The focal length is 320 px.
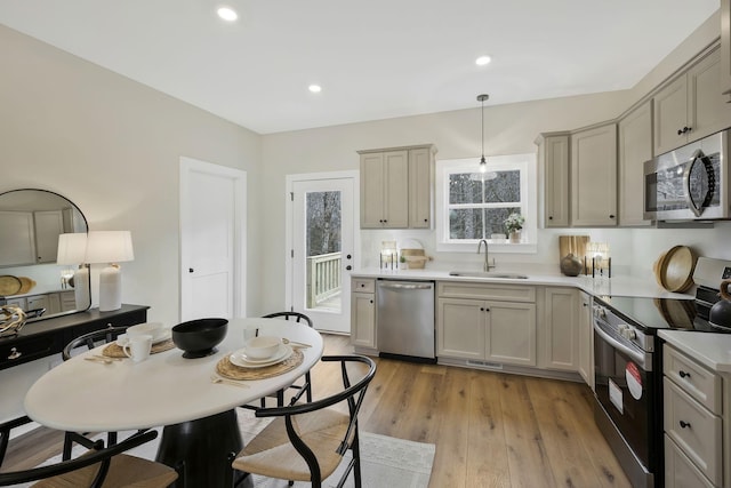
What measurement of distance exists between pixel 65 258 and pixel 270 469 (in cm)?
235

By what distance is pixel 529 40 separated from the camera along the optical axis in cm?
249

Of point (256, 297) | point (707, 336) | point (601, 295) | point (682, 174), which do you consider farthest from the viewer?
point (256, 297)

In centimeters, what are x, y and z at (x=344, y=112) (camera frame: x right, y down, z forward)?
(-26, -161, 396)

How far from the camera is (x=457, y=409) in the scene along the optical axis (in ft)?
8.33

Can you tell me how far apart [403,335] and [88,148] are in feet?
11.0

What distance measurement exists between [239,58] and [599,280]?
378 cm

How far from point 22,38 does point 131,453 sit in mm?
3000

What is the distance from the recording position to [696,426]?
4.45ft

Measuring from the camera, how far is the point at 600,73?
2996 millimetres

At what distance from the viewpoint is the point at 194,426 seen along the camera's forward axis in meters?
1.46

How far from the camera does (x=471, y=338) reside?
10.6 ft

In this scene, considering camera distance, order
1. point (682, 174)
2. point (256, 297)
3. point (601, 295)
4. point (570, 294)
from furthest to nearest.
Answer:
1. point (256, 297)
2. point (570, 294)
3. point (601, 295)
4. point (682, 174)

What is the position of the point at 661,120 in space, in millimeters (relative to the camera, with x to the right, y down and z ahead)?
(2054, -855, 2234)

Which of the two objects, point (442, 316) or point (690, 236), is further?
point (442, 316)

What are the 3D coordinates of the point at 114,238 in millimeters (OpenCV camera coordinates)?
(-2003, -46, 2576)

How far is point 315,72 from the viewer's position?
3.00 m

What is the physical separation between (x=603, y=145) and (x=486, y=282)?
162 cm

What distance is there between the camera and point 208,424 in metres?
1.47

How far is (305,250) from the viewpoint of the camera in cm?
457

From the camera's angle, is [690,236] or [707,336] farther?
[690,236]

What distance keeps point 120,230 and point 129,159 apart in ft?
2.23

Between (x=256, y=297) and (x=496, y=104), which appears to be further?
(x=256, y=297)
